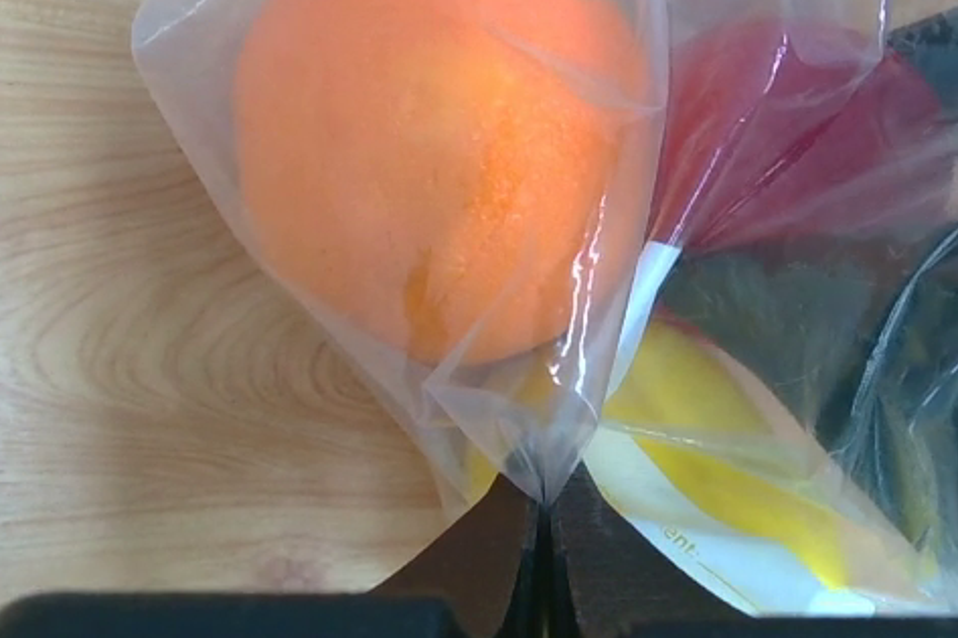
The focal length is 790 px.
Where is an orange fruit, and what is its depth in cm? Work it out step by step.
Pixel: (440, 80)
Opposite edges: (238, 143), (641, 136)
Apparent size = sqrt((641 - 238)^2 + (143 - 136)^2) = 403 px
True size ≈ 6.8 cm
Distance from the camera = focal length * true size / apparent size = 790 * 6.8 / 403 = 13.3 cm
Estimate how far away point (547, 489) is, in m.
0.116
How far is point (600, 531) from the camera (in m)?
0.099
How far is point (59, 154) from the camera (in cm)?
14.5
